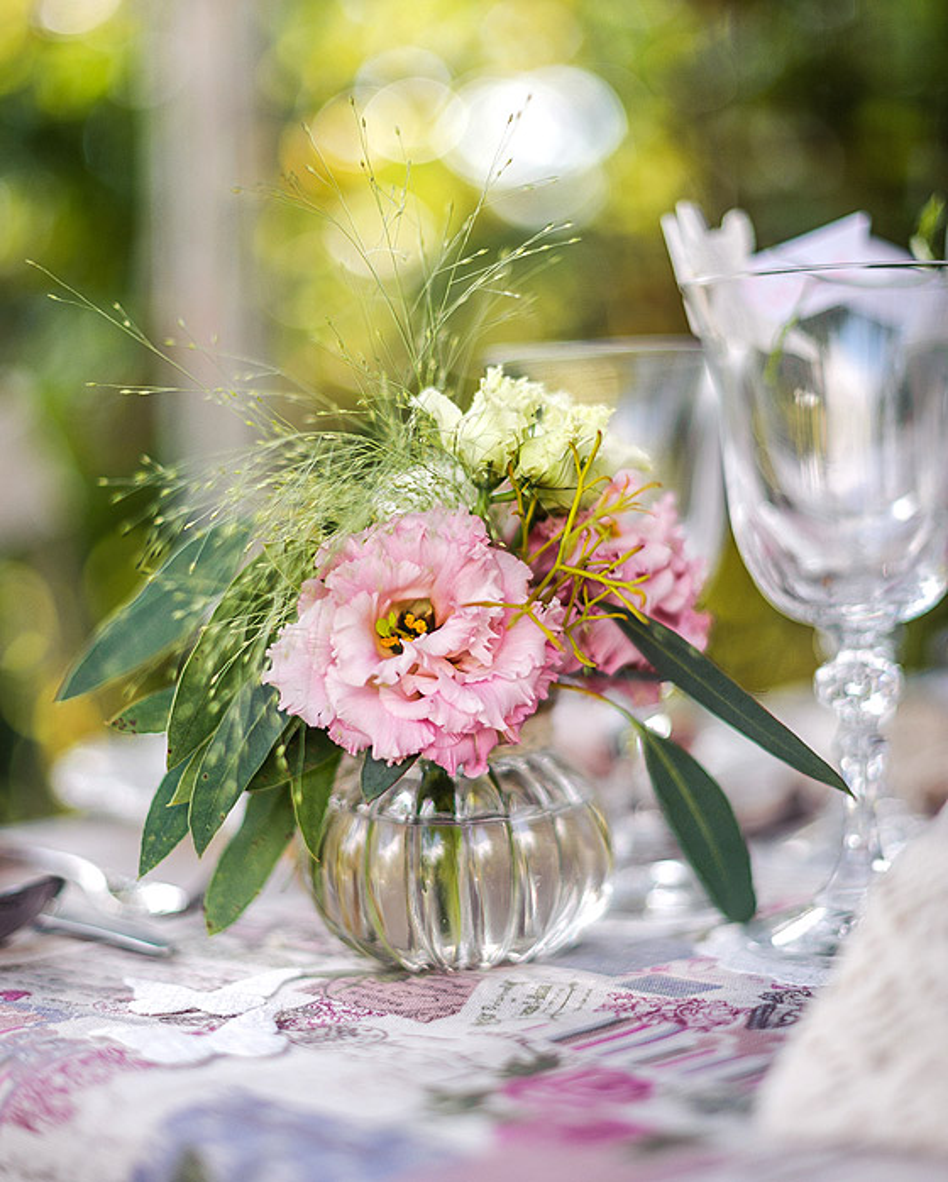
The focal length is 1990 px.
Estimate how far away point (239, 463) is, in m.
0.530
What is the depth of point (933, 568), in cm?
57.3
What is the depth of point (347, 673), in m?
0.493
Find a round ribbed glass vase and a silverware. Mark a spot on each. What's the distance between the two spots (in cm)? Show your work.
Round ribbed glass vase: pixel (464, 866), depth: about 52.1 cm
Silverware: pixel (104, 930), depth: about 57.2 cm
Difference in the image plane: about 10.7 cm
Depth difference = 57.2 - 52.1 = 5.1 cm
Straight-line distance = sqrt(difference in the image plane^2 + depth difference^2) = sqrt(10.7^2 + 5.1^2) = 11.9 cm
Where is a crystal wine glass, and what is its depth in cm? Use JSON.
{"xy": [696, 483], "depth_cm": 66.8}
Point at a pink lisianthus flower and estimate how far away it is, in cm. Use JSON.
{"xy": [417, 642], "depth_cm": 49.6}
